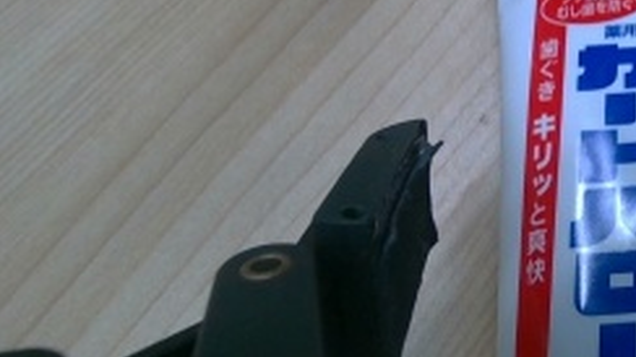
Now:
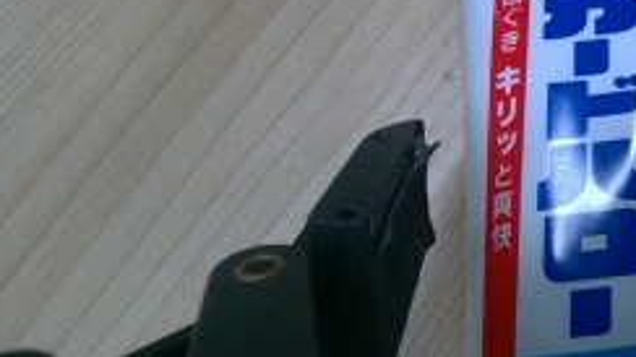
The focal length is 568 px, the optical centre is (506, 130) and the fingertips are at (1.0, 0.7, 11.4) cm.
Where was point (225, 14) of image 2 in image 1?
[278, 54]
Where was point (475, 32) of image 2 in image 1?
[513, 81]
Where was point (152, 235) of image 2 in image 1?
[198, 258]
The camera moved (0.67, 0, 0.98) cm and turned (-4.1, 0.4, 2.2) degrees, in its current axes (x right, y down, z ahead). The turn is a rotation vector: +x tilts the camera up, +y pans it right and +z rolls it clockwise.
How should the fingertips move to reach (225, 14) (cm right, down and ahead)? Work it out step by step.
Same point in image 1: (278, 54)
Lens distortion: small
Without the rotation = (278, 54) rotated by (4.1, -0.4, -2.2) degrees = (267, 21)
Parallax in x = 267 − 225 = 42 px
Pixels from centre = 267 − 506 = -239 px
Depth = (focal length × move right − pixels from centre × move ahead) / parallax = (568 × 0.67 − (-239) × 0.98) / 42 = (380.56 − (-234.22)) / 42 = 614.78 / 42 = 14.6 cm
Right of the camera = (x − centre x) × depth / focal length = (225 − 506) × 14.6 / 568 = -7.2 cm
Down from the camera = (y − centre y) × depth / focal length = (14 − 130) × 14.6 / 568 = -3.0 cm
Offset = (right, down, depth) − fingertips = (-7.2, -3.0, 14.6) − (1.0, 0.7, 11.4) = (-8.2, -3.7, 3.2) cm
Is that point where the fingertips would close? no
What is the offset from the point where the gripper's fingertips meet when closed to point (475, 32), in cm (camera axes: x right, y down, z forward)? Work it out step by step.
Same point in image 1: (513, 81)
Lens distortion: small
Without the rotation = (513, 81) rotated by (4.1, -0.4, -2.2) degrees = (506, 40)
Parallax in x = 506 − 475 = 31 px
Pixels from centre = 506 − 506 = 0 px
Depth = (focal length × move right − pixels from centre × move ahead) / parallax = (568 × 0.67 − 0 × 0.98) / 31 = (380.56 − 0) / 31 = 380.56 / 31 = 12.3 cm
Right of the camera = (x − centre x) × depth / focal length = (475 − 506) × 12.3 / 568 = -0.7 cm
Down from the camera = (y − centre y) × depth / focal length = (32 − 130) × 12.3 / 568 = -2.1 cm
Offset = (right, down, depth) − fingertips = (-0.7, -2.1, 12.3) − (1.0, 0.7, 11.4) = (-1.7, -2.8, 0.9) cm
Is that point where the fingertips would close? no
